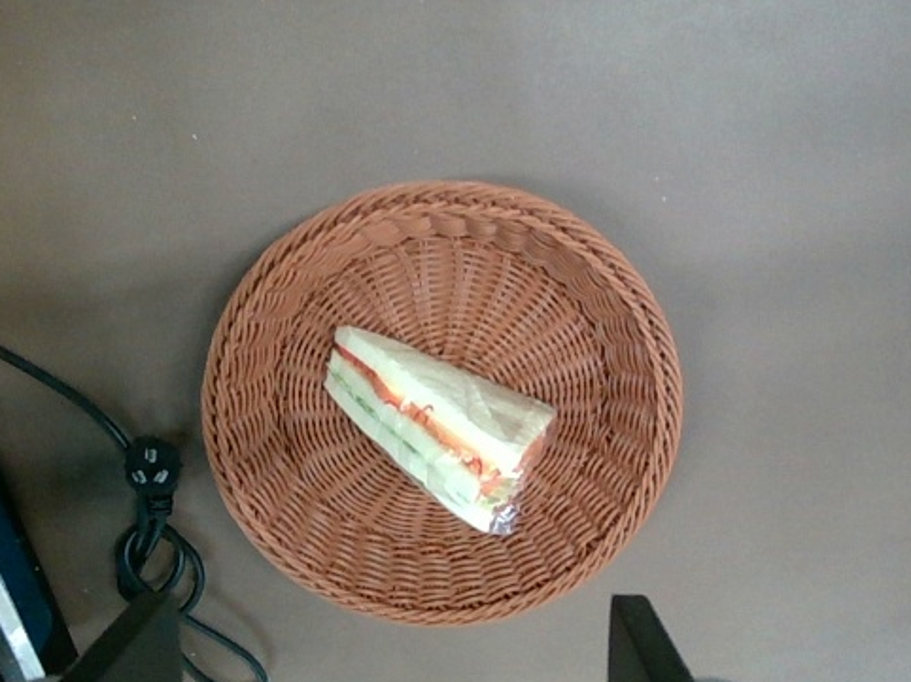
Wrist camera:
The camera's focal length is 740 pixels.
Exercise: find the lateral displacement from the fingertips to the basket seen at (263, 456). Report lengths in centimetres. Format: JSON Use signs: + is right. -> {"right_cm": -11.1}
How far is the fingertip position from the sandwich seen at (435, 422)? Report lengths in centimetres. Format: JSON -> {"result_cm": 24.0}
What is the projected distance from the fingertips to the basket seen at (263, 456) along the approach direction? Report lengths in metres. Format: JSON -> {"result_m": 0.312}
